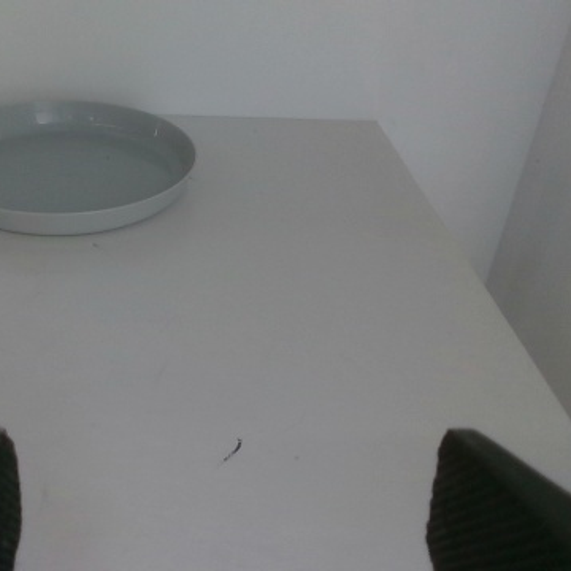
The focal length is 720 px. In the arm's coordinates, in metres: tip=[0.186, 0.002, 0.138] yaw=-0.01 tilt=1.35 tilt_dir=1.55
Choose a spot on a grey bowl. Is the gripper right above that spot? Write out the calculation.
Grey bowl: pixel (61, 164)
Spot straight below the gripper: below the picture
Gap right in the picture: about -0.101 m
Gap up in the picture: about 0.409 m
Picture right, in the arm's axes = (cos(yaw), sin(yaw)) = (cos(-0.01), sin(-0.01)) = (1.000, -0.010)
Picture up, in the arm's axes = (-sin(yaw), cos(yaw)) = (0.010, 1.000)
Move = gap right * picture right + gap up * picture up = -0.101 * (1.000, -0.010) + 0.409 * (0.010, 1.000) = (-0.097, 0.410) m
New position = tip + move = (0.186, 0.002) + (-0.097, 0.410) = (0.089, 0.412) m
Length of the move = sqrt((-0.097)^2 + 0.410^2) = 0.421 m
Lined up (within 0.02 m)? 0.421 >= 0.02, so no
